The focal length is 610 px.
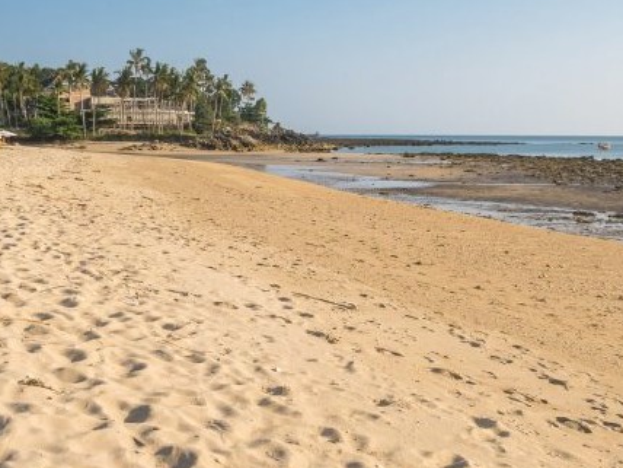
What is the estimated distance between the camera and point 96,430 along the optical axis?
11.1ft

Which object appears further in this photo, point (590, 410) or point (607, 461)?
point (590, 410)

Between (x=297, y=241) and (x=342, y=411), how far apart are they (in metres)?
8.28

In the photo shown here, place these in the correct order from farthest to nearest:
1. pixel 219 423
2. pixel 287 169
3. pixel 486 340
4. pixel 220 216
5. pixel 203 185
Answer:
pixel 287 169, pixel 203 185, pixel 220 216, pixel 486 340, pixel 219 423

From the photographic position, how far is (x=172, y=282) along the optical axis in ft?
23.5

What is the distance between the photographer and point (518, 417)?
15.0 feet

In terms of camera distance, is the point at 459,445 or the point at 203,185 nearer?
the point at 459,445

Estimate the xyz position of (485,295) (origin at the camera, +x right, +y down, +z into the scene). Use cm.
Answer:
(260, 93, 913)

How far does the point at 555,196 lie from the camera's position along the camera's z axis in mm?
28457

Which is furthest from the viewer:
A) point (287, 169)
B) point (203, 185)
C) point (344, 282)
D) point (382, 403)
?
point (287, 169)

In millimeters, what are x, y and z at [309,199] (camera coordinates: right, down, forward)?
(-90, -1177, 21249)

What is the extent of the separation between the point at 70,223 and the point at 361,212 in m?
9.98

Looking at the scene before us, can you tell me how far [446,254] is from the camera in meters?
12.3

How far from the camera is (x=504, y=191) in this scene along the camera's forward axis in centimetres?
3068

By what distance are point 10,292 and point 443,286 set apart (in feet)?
20.2

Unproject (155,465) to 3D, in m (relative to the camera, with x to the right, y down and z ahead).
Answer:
(-0.83, 1.22, 3.14)

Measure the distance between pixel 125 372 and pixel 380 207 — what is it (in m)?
16.4

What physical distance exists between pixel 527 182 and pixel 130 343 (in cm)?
3398

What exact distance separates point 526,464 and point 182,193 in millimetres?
17122

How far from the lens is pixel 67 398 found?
3.74 meters

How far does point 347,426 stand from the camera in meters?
3.94

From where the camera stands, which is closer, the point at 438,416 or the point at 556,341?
the point at 438,416

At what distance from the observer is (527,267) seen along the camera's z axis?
11.5 m
